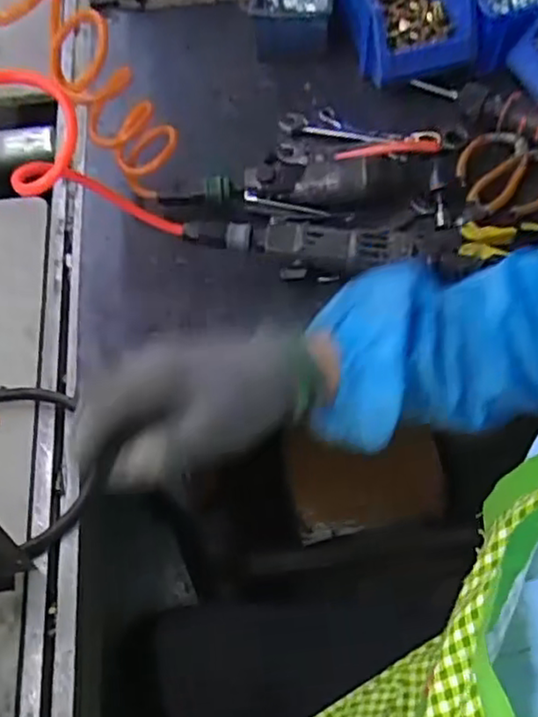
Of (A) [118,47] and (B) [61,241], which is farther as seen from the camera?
(A) [118,47]

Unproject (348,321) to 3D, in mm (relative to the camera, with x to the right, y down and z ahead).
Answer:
(48, -17, 423)

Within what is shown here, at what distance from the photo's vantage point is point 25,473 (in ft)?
1.877

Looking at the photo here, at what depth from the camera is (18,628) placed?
0.460m

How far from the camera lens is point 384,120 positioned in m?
0.781

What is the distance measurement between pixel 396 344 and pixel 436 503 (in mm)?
809

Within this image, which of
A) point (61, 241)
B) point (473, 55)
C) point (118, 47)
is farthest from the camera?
point (118, 47)

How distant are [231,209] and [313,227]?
0.103 m

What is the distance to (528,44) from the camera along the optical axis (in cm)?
80.9

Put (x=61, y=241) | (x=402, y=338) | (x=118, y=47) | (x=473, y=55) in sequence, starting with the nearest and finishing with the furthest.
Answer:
(x=402, y=338) < (x=61, y=241) < (x=473, y=55) < (x=118, y=47)

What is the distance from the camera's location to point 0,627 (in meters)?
0.457

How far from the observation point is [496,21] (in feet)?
2.630

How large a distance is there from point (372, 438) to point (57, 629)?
0.278 m

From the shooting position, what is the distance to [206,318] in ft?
2.149

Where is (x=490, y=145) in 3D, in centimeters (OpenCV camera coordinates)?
(22.3, -20.0, 74.2)

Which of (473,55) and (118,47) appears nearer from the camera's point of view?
(473,55)

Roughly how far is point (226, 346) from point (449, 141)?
18.62 inches

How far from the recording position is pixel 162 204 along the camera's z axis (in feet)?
2.343

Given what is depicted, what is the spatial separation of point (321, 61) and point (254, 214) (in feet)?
0.902

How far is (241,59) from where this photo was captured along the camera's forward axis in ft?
3.035

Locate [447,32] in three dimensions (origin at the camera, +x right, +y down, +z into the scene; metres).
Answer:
(0.192, -0.335, 0.828)
